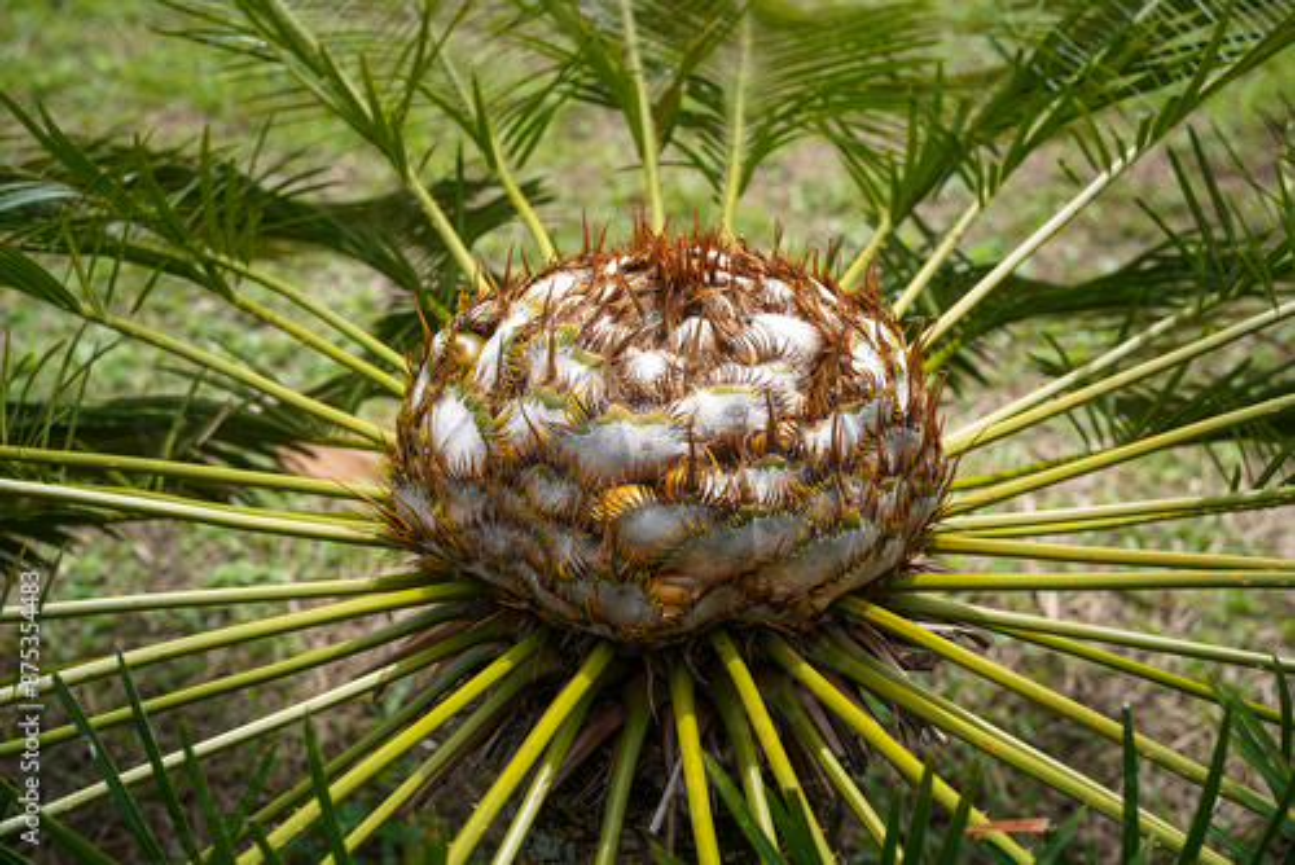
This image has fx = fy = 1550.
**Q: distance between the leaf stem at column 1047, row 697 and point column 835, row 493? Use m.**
0.18 metres

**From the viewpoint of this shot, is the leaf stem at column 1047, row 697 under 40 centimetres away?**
nope

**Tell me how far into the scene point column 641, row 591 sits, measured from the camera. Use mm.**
993 millimetres

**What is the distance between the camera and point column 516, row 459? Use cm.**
101 centimetres

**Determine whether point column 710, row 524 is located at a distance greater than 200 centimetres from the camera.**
nope

